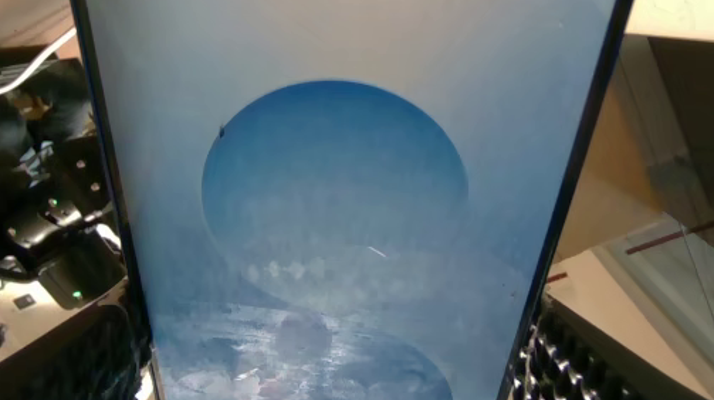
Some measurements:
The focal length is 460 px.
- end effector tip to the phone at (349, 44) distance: 2.2 inches
